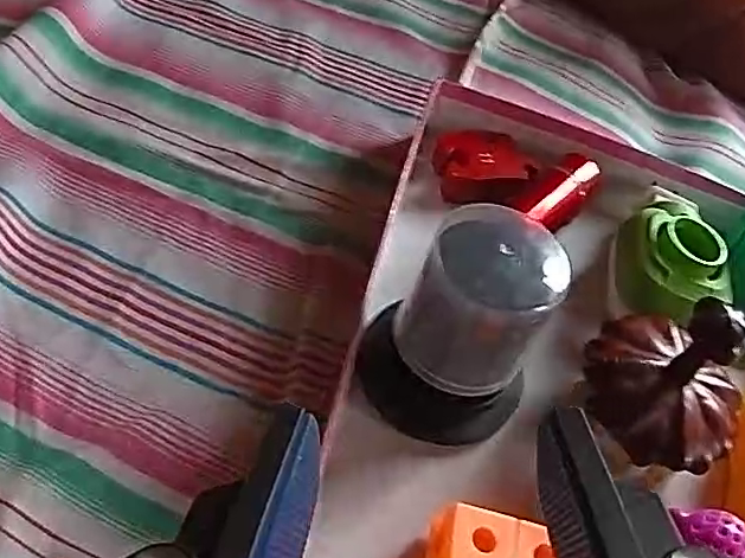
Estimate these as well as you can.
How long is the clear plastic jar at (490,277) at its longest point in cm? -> approximately 5.8cm
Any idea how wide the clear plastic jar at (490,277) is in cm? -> approximately 3.8cm
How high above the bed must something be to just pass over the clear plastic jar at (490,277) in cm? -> approximately 6.9cm
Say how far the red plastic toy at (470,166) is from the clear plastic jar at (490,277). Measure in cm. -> approximately 11.8cm
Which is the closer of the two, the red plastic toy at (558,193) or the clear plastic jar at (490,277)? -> the clear plastic jar
